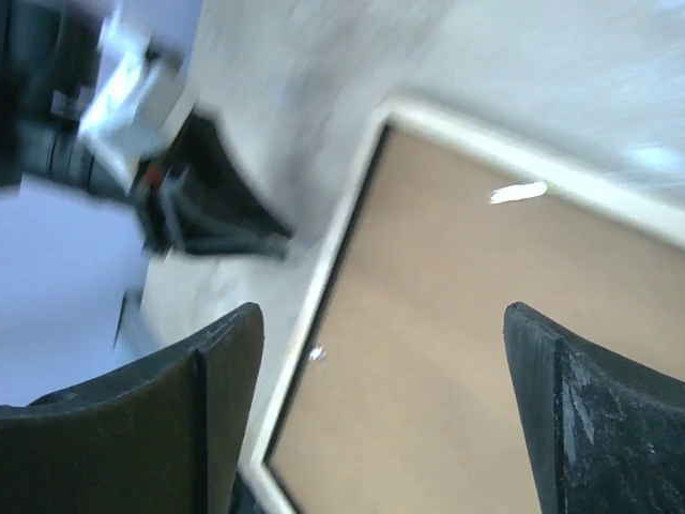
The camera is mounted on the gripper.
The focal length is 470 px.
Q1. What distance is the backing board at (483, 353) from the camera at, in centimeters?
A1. around 25 centimeters

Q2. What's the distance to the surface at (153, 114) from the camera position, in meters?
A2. around 0.25 meters

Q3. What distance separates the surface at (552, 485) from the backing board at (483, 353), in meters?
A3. around 0.15 meters

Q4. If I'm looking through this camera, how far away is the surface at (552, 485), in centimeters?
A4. around 10 centimeters

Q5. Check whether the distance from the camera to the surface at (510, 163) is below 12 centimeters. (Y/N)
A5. N

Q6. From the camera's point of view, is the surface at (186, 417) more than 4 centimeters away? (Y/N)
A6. Y

